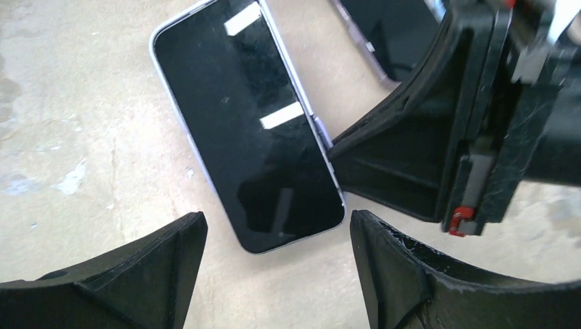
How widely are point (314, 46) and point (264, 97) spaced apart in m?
0.103

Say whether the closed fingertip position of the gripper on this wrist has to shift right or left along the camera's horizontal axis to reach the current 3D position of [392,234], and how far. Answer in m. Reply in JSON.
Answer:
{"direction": "right", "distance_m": 0.043}

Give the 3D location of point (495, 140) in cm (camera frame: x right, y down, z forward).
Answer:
(7.8, -1.1, 11.3)

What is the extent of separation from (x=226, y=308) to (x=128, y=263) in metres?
0.165

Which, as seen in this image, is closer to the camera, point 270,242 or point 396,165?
point 396,165

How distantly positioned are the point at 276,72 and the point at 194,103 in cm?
5.3

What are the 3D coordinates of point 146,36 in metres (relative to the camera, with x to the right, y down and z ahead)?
(-0.118, -0.104, 0.232)

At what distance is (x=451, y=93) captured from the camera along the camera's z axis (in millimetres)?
118

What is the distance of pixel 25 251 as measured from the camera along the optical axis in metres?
0.212

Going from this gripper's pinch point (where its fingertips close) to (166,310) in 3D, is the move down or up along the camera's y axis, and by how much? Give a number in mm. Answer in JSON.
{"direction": "down", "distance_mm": 25}

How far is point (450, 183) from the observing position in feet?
0.442

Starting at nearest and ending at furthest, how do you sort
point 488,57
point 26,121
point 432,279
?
point 432,279
point 488,57
point 26,121

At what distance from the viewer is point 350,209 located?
0.240 metres

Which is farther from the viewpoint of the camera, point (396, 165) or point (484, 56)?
point (396, 165)

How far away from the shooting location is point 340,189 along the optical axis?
0.175 m

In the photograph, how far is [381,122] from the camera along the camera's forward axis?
14.3 cm

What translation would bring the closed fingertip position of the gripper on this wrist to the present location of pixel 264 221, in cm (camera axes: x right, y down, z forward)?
(-1.1, 0.8, 3.1)

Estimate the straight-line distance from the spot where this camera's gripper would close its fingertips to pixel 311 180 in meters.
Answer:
0.035

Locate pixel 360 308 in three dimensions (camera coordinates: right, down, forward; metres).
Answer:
(0.052, 0.113, 0.235)

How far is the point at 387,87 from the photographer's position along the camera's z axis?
0.822ft

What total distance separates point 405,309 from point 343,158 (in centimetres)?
9.7

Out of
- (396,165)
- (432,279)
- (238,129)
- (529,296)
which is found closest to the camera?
(529,296)

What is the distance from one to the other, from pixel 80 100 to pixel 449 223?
0.265m

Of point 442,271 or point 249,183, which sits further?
point 249,183

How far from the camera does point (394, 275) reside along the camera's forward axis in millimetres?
92

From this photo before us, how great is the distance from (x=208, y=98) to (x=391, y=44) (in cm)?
15.9

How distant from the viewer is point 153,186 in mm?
225
